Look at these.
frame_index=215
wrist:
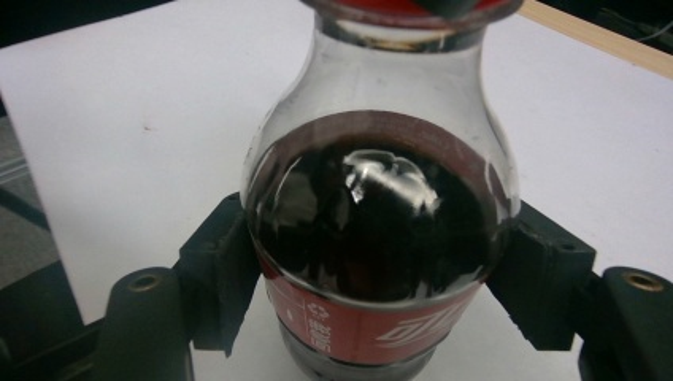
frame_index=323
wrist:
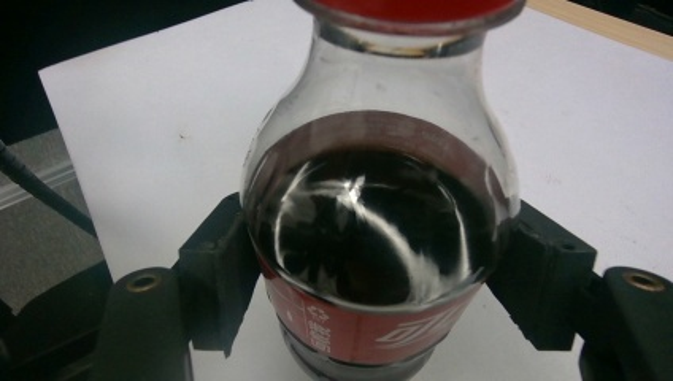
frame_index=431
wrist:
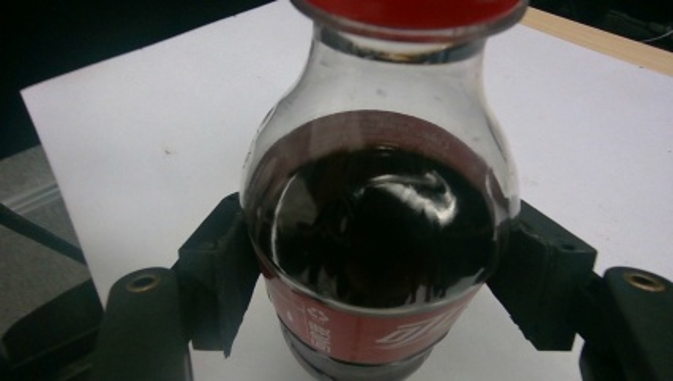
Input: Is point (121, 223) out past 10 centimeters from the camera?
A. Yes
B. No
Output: A. Yes
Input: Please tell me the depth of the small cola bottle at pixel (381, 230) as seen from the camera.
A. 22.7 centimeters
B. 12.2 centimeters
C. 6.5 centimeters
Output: C. 6.5 centimeters
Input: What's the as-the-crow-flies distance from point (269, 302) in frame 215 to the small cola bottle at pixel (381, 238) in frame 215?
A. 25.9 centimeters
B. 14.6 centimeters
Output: B. 14.6 centimeters
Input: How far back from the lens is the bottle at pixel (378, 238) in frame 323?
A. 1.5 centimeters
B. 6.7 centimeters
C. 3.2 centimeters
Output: B. 6.7 centimeters
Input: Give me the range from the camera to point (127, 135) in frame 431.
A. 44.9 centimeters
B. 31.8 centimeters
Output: B. 31.8 centimeters
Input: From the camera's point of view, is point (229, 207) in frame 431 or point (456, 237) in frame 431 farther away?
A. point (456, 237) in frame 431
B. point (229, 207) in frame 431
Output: B. point (229, 207) in frame 431
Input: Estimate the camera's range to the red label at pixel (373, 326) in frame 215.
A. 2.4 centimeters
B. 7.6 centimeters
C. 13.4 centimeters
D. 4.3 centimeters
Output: B. 7.6 centimeters
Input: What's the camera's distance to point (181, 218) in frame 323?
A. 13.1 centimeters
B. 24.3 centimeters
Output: B. 24.3 centimeters
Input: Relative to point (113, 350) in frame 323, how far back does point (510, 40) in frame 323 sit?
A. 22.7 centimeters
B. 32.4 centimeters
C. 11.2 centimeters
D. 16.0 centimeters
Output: B. 32.4 centimeters
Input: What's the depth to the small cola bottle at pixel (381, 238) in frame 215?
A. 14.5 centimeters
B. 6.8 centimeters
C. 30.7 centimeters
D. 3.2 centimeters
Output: B. 6.8 centimeters
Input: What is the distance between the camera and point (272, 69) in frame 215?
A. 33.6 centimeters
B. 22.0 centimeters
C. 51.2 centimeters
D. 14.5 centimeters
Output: A. 33.6 centimeters
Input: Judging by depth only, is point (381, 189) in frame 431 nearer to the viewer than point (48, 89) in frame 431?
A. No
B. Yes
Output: B. Yes
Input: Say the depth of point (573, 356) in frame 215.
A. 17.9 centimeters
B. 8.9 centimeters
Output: A. 17.9 centimeters
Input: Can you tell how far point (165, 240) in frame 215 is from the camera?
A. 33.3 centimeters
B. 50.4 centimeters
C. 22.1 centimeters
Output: C. 22.1 centimeters
